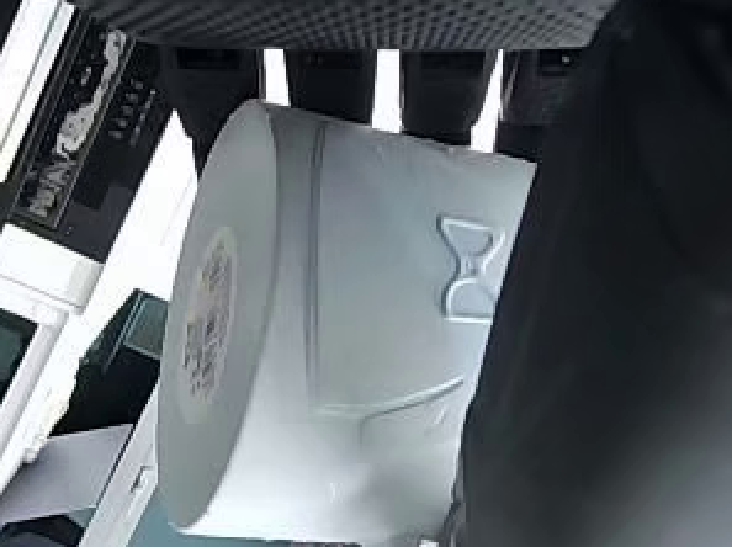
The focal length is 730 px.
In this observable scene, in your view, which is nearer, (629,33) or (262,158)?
(629,33)

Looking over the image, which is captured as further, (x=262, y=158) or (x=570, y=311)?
(x=262, y=158)

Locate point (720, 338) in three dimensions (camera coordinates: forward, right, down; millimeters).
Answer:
(46, 23, 4)

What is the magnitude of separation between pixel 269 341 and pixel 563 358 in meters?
0.045

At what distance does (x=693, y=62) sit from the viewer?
0.150 feet

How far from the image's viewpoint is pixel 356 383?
0.093 meters

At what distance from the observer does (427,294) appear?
0.098m

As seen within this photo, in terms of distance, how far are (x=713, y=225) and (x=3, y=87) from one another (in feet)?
3.753

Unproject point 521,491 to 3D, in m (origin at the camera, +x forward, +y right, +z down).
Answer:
(0.061, 0.013, 0.018)

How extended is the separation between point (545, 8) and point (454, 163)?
1.35 inches

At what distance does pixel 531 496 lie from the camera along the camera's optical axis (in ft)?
0.199

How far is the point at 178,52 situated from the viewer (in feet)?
0.394

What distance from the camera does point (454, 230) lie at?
0.330ft

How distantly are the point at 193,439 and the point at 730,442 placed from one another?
8.0 cm

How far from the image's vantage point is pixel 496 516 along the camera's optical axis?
6.5cm

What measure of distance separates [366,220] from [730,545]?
0.059m

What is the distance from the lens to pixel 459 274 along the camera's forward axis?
99 mm

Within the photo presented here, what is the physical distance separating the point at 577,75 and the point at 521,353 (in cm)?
2.3

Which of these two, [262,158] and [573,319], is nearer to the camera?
[573,319]

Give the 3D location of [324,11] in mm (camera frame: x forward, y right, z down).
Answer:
(75, -4, -27)

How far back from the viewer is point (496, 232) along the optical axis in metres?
0.102
